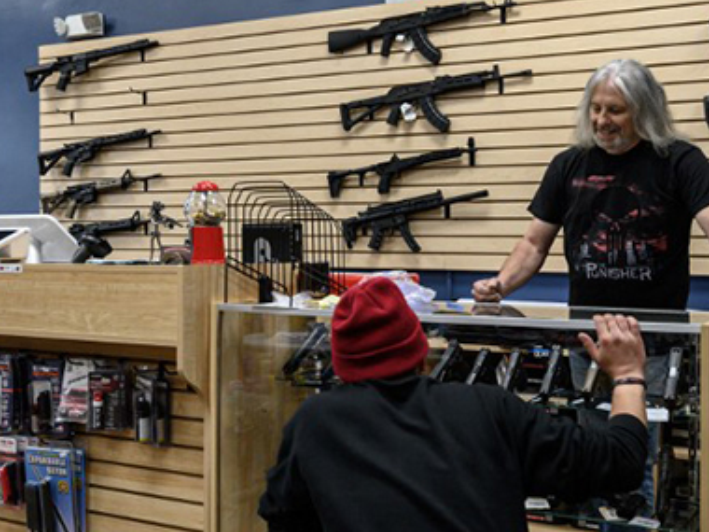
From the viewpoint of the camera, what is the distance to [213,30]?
16.1ft

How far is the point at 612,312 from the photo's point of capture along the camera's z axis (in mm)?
2188

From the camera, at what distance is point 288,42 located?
4645mm

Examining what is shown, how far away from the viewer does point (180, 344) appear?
8.94 ft

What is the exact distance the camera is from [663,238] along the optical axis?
269 cm

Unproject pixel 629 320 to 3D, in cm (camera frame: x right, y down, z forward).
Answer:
(61, 12, 194)

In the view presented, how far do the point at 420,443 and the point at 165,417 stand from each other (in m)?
1.56

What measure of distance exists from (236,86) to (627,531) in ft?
10.7

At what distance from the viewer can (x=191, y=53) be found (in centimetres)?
498

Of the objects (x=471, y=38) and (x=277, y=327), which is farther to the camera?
(x=471, y=38)

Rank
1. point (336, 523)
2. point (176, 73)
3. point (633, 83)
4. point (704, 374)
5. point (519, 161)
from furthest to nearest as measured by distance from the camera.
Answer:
point (176, 73) → point (519, 161) → point (633, 83) → point (704, 374) → point (336, 523)

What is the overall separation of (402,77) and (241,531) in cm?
230

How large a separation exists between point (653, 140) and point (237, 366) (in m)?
1.44

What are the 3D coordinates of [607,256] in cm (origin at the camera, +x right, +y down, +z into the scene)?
(79, -3, 276)

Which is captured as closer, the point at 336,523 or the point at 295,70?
the point at 336,523

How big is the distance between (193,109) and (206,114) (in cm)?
9

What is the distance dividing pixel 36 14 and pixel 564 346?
15.1 feet

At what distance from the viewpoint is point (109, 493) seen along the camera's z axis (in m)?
3.12

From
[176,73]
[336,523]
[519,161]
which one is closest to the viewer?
[336,523]

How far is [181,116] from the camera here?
4999mm

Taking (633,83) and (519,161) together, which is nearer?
(633,83)

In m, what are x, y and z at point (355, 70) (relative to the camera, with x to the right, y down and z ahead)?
(0.02, -0.90, 4.43)

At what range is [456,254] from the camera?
4097mm
